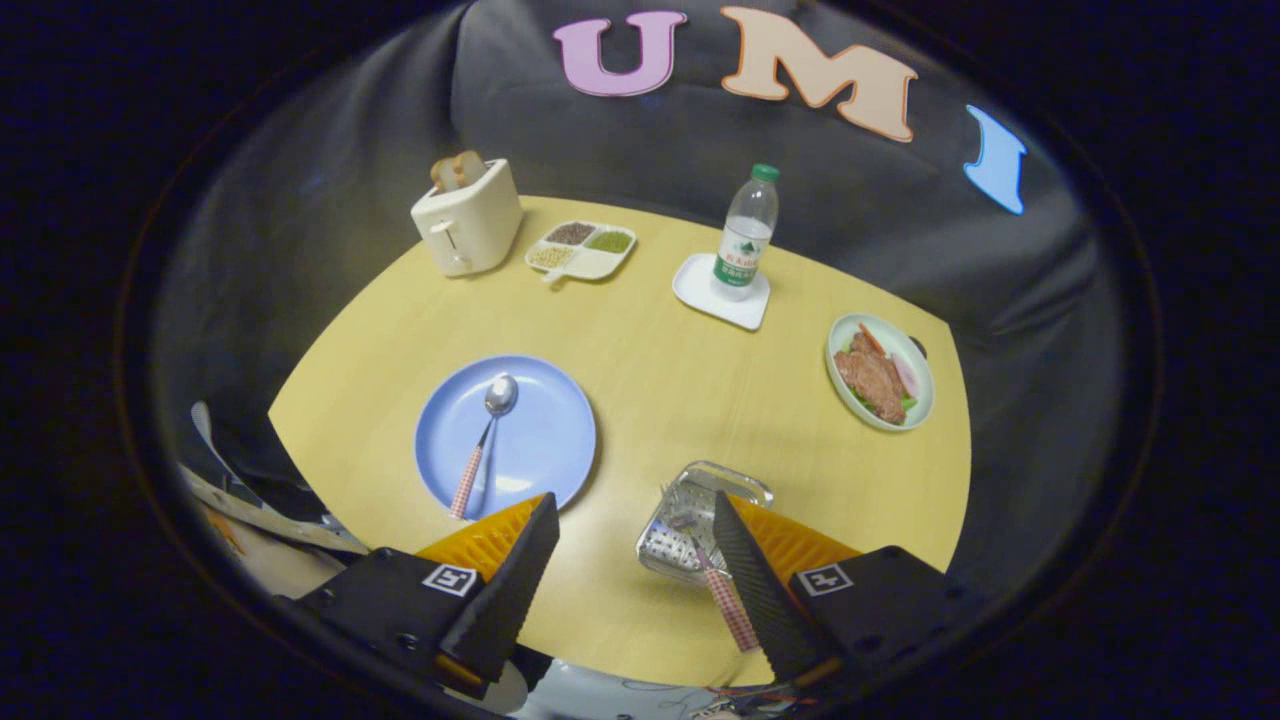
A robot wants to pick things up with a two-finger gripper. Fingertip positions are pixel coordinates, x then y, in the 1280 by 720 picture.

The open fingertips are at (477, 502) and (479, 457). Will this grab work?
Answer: No

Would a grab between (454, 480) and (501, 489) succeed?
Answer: Yes

